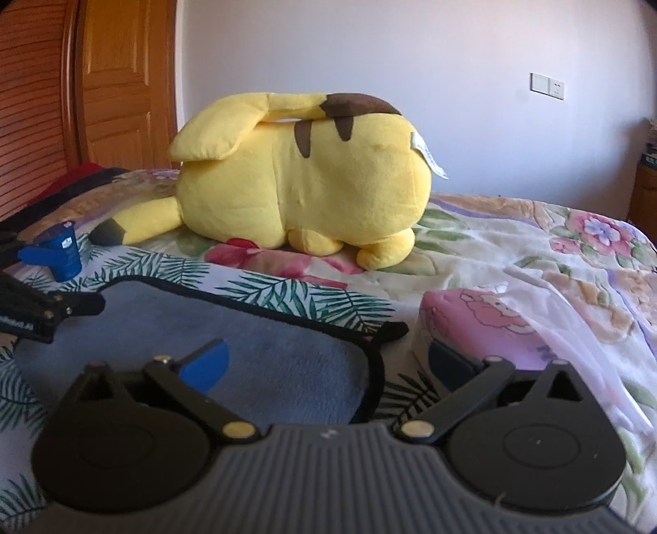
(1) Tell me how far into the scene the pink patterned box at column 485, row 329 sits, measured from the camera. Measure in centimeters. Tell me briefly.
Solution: Approximately 15.7cm.
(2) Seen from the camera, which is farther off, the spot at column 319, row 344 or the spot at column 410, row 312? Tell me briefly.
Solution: It's the spot at column 410, row 312.
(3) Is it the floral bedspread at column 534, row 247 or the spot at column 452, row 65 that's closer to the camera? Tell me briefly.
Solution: The closer one is the floral bedspread at column 534, row 247.
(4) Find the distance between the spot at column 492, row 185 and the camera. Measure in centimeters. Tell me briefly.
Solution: 116.3cm, roughly.
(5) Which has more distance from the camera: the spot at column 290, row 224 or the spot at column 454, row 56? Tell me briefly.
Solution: Probably the spot at column 454, row 56.
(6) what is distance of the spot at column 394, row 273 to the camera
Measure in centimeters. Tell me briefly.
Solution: The spot at column 394, row 273 sits about 36.7cm away.
